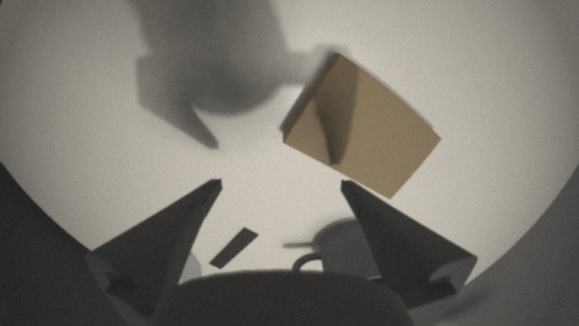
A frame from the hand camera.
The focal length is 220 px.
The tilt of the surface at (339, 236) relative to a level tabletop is 90 degrees.
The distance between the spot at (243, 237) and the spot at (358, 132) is 17.2 cm.
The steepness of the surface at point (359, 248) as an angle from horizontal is 90 degrees.
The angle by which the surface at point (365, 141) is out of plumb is 90 degrees.
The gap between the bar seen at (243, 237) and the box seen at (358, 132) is 11.8 cm.
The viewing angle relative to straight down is 31 degrees.
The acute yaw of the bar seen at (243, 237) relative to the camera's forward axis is 41 degrees.
